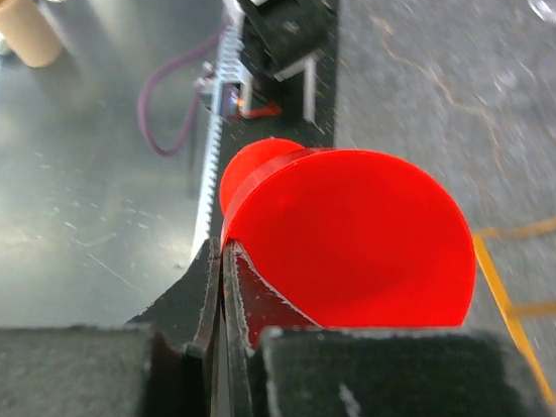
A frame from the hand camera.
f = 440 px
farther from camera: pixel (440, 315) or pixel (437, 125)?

My answer is pixel (437, 125).

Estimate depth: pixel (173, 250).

Around 49.1 cm.

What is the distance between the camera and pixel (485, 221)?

It's about 49.6 cm away.

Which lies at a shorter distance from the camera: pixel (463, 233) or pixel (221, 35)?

It's pixel (463, 233).

